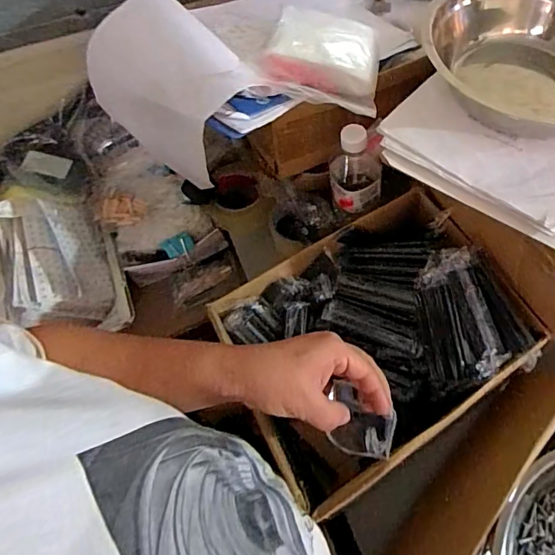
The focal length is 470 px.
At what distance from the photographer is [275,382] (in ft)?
1.292

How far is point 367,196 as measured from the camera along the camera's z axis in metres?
0.589

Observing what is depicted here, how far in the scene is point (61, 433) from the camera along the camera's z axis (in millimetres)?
310

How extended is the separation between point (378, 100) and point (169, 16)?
0.860ft

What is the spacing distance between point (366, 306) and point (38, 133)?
1.884ft

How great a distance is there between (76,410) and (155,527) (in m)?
0.081

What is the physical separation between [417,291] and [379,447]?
195 mm

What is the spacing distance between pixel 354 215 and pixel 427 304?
0.153 m

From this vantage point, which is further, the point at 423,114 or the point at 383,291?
the point at 383,291

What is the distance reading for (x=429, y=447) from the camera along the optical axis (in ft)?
1.966

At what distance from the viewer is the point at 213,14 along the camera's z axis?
601mm

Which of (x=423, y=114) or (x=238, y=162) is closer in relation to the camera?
(x=423, y=114)

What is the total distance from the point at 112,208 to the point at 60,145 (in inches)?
5.29

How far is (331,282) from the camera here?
0.594 meters

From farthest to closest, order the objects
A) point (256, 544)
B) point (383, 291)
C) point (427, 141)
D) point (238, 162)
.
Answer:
point (238, 162) > point (383, 291) > point (427, 141) > point (256, 544)

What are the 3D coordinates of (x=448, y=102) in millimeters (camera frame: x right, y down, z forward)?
(194, -197, 477)

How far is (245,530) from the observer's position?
13.79 inches

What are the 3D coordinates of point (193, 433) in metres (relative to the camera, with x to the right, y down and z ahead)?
(-0.048, 0.099, 0.360)

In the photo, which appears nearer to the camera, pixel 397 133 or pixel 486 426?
pixel 397 133

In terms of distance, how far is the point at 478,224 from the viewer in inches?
20.58

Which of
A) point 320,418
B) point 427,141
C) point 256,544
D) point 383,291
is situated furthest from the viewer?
point 383,291

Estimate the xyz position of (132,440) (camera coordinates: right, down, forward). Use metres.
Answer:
(-0.078, 0.091, 0.328)

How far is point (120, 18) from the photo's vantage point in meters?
0.538
